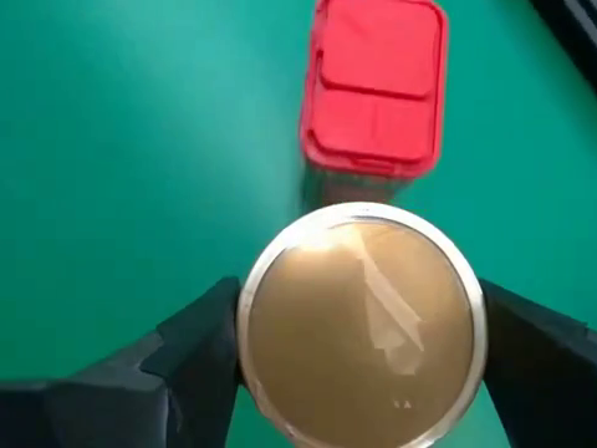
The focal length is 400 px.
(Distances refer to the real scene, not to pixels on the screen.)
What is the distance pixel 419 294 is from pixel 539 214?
0.524 ft

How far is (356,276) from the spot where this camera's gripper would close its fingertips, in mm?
19

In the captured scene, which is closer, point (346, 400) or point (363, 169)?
point (346, 400)

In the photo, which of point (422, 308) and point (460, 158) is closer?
point (422, 308)

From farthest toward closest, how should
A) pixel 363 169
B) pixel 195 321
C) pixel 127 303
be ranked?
pixel 127 303 → pixel 363 169 → pixel 195 321

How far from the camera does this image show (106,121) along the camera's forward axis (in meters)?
0.22

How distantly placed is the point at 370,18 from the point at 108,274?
169 millimetres

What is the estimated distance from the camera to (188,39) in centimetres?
22.8

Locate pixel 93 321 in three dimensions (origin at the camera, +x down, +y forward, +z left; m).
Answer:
(0.048, 0.203, 0.101)

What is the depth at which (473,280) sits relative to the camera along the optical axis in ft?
0.30

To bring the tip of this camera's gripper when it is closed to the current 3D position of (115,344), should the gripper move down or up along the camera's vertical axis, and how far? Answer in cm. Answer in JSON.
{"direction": "down", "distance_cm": 4.0}

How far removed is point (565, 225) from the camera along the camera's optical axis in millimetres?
209

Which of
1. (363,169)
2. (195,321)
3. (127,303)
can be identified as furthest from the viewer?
(127,303)

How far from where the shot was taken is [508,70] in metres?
0.22

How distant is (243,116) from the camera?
0.22 m

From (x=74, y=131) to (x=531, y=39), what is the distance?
10.37 inches

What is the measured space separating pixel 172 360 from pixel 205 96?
7.30 inches

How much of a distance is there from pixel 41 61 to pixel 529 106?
0.27 meters

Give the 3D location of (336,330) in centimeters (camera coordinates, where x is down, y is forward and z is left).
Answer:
(2.4, 8.9, -0.9)

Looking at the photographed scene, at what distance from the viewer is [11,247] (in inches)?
8.24

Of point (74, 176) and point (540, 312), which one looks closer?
point (540, 312)

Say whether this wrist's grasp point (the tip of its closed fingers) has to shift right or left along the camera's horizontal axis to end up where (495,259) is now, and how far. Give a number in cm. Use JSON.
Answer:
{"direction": "right", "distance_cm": 8.8}

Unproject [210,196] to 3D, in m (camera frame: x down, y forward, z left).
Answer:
(-0.015, 0.213, 0.046)

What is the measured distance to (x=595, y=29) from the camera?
0.705ft

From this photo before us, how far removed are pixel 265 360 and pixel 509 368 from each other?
5.2 centimetres

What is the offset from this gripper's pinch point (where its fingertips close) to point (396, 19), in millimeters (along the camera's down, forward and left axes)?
(-88, 25, -17)

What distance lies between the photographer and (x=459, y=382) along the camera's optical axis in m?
0.09
